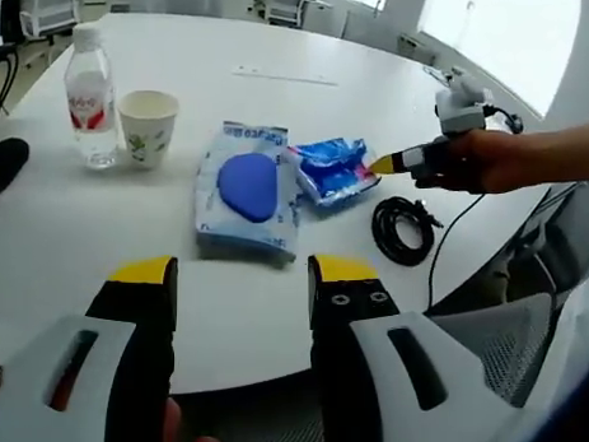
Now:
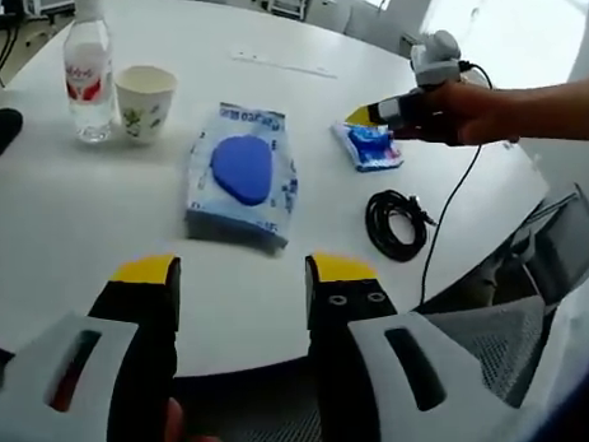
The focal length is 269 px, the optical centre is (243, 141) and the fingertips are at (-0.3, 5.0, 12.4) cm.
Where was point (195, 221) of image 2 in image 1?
[204, 243]
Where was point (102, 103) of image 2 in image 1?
[107, 131]
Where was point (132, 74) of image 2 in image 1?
[135, 100]
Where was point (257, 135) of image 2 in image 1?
[262, 152]
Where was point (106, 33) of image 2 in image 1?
[106, 62]
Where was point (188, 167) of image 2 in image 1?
[196, 188]
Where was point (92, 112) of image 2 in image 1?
[97, 140]
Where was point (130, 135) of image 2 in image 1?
[136, 160]
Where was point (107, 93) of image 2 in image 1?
[111, 121]
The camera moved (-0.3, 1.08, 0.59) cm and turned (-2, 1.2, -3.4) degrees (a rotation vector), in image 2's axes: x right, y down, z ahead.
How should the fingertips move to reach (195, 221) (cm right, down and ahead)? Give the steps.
Match in image 1: (204, 243)
Lens distortion: small
Without the rotation = (204, 243) rotated by (2, -1.2, 3.4) degrees = (193, 230)
Disparity in y = 230 - 221 = 9 px, too small to triangulate
Estimated depth ≈ 25.8 cm
Right of the camera ≈ -4.8 cm
Down from the camera ≈ 8.0 cm
Offset = (right, down, depth) - fingertips = (-4.8, 8.0, 25.8) - (-0.3, 5.0, 12.4) = (-4.5, 3.0, 13.4) cm
Is that point where the fingertips would close? no
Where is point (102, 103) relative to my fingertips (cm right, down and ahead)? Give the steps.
Match in image 1: (107, 131)
Lens distortion: too large to triangulate
Estimated depth ≈ 26.9 cm
Right of the camera ≈ -15.7 cm
Down from the camera ≈ -4.1 cm
Offset = (right, down, depth) - fingertips = (-15.7, -4.1, 26.9) - (-0.3, 5.0, 12.4) = (-15.4, -9.1, 14.5) cm
Is that point where the fingertips would close? no
